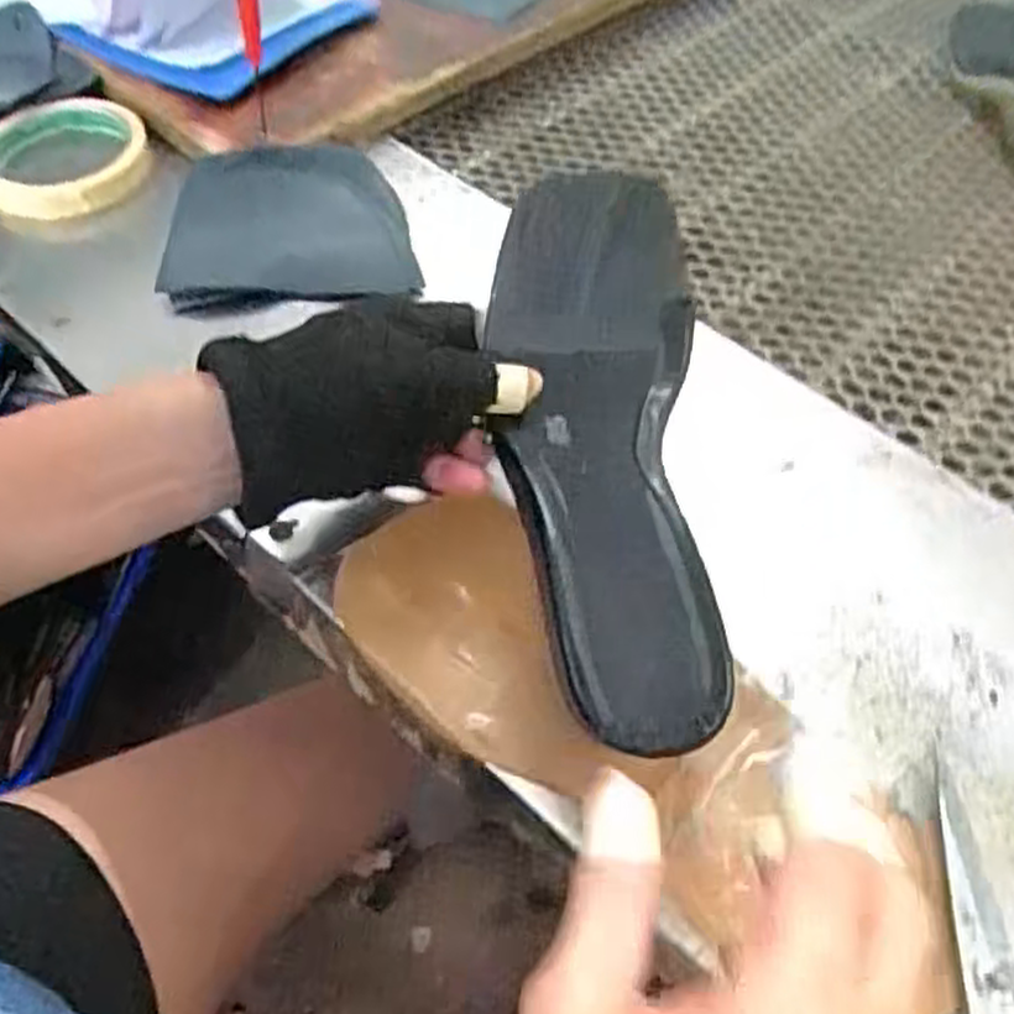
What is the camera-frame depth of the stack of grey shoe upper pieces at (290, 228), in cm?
50.6
